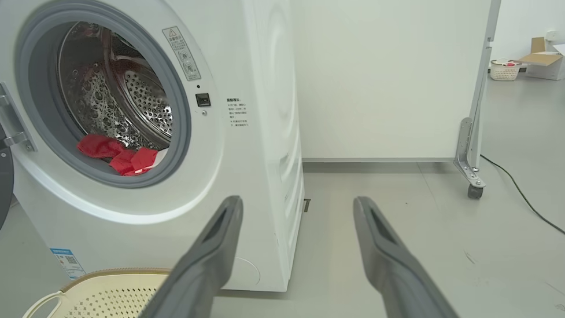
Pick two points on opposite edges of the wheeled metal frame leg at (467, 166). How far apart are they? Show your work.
Real span ≈ 28.3 cm
Edge pixels: (460, 125), (474, 198)
Span in the image = sqrt((474 - 460)^2 + (198 - 125)^2) = 74 px
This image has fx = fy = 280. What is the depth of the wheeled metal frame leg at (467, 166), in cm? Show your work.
Distance = focal length * real span / span in the image = 280 * 28.3 / 74 = 107.1 cm
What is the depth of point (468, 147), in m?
1.092
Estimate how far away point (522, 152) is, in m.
1.287
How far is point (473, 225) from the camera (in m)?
0.896
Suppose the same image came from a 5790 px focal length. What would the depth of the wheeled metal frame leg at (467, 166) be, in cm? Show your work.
Distance = focal length * real span / span in the image = 5790 * 28.3 / 74 = 2214.3 cm
